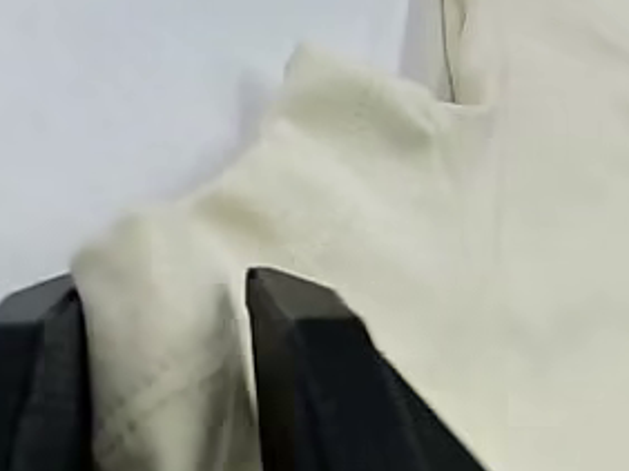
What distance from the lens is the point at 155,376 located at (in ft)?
0.259

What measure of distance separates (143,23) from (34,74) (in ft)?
0.110

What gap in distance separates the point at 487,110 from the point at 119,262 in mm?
154

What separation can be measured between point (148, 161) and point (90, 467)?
2.80 inches

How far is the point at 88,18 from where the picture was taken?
14.5cm

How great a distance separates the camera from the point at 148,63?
14.7cm

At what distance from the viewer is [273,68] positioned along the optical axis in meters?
0.172

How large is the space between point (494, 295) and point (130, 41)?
0.103m

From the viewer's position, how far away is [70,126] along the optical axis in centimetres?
12.6

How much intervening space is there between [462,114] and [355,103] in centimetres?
4.8

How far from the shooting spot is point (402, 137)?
0.573 feet

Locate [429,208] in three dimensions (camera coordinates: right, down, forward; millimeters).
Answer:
(27, -6, 169)

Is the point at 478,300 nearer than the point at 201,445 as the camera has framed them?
No

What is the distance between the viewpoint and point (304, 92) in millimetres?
161

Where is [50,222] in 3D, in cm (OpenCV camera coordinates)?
(-4.5, -0.2, 11.0)

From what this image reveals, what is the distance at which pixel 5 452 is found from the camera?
5.7cm

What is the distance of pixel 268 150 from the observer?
14.7cm

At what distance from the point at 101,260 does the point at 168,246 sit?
0.011m

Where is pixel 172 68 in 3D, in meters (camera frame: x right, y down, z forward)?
(-0.032, -0.038, 0.151)
